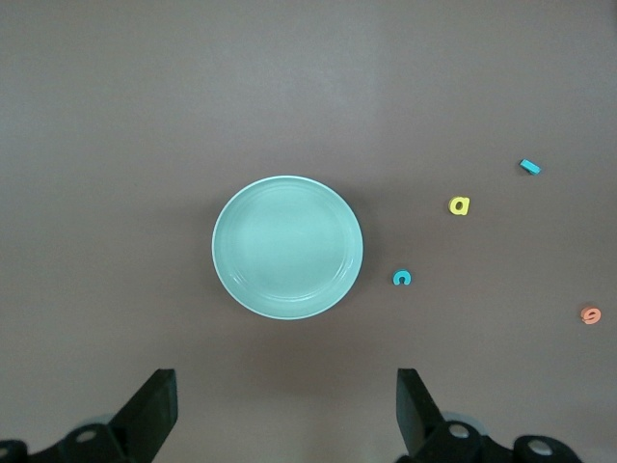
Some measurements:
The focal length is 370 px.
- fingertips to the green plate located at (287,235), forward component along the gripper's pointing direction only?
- 346 mm
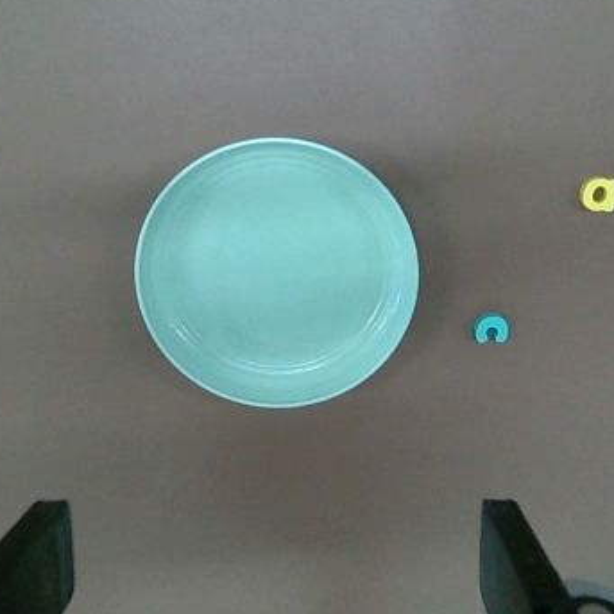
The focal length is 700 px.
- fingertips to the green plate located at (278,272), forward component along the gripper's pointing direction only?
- 343 mm
